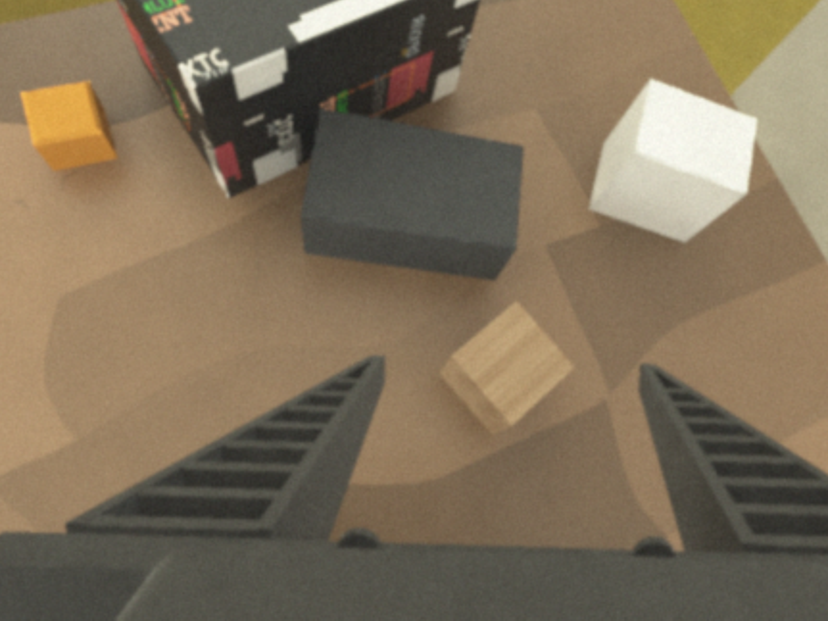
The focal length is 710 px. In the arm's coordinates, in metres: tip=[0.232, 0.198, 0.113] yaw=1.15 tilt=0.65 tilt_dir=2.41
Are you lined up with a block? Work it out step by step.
Block: at (506, 370)
Spot straight below the gripper: (443, 428)
Offset right in the image ≈ 0.016 m
Offset up in the image ≈ 0.017 m
Image right, in the arm's axes = (cos(yaw), sin(yaw)) = (cos(1.15), sin(1.15)) = (0.408, 0.913)
Image up, in the arm's axes = (-sin(yaw), cos(yaw)) = (-0.913, 0.408)
Move = offset right × image right + offset up × image up = 0.016 × (0.408, 0.913) + 0.017 × (-0.913, 0.408) = (-0.009, 0.022) m
New position = tip + move = (0.232, 0.198) + (-0.009, 0.022) = (0.223, 0.220) m
Distance to move = √((-0.009)² + 0.022²) = 0.024 m
Lined up (within 0.02 m)? 0.024 ≥ 0.02, so no
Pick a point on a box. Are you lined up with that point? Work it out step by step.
Box: at (291, 29)
Spot straight below the gripper: (443, 428)
Offset right in the image ≈ -0.064 m
Offset up in the image ≈ 0.105 m
Image right, in the arm's axes = (cos(yaw), sin(yaw)) = (cos(1.15), sin(1.15)) = (0.408, 0.913)
Image up, in the arm's axes = (-sin(yaw), cos(yaw)) = (-0.913, 0.408)
Move = offset right × image right + offset up × image up = -0.064 × (0.408, 0.913) + 0.105 × (-0.913, 0.408) = (-0.122, -0.016) m
New position = tip + move = (0.232, 0.198) + (-0.122, -0.016) = (0.110, 0.182) m
Distance to move = √((-0.122)² + (-0.016)²) = 0.123 m
Lined up (within 0.02 m)? 0.123 ≥ 0.02, so no
